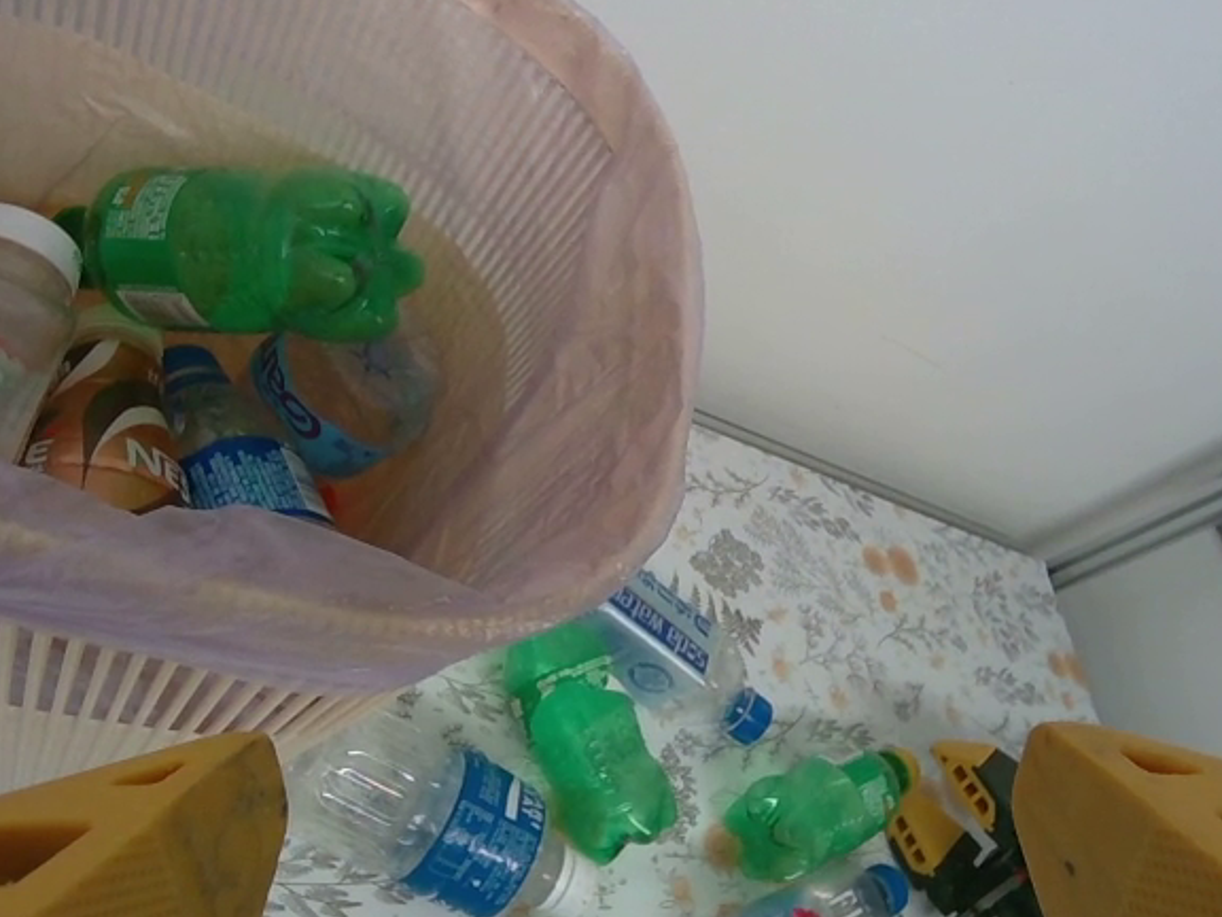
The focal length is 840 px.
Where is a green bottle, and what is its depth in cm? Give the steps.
Pixel: (249, 247)
Endpoints: (83, 254), (416, 254)
Size in pixels = 416 - 83 = 333 px
Physical size: about 11.9 cm
Depth = focal length * physical size / size in pixels = 840 * 11.9 / 333 = 30.0 cm
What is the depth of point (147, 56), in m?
0.292
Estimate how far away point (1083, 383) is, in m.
0.776
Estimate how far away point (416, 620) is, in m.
0.139
